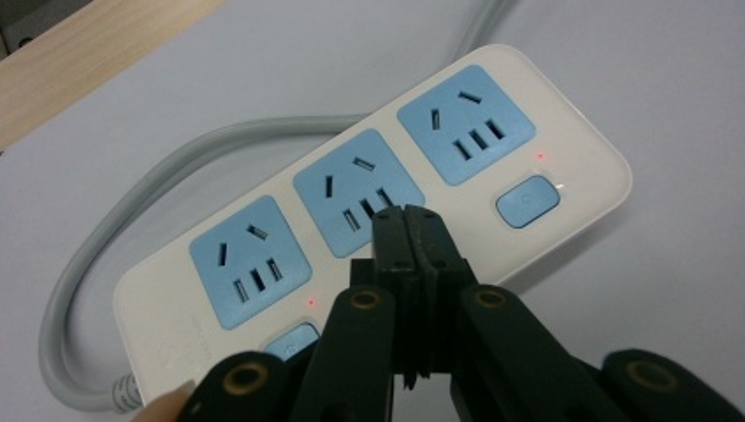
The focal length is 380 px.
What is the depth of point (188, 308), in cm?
12.4
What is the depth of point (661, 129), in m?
0.148
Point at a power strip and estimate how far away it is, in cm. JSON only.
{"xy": [482, 150], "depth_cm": 12.3}
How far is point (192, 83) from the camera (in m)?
0.192
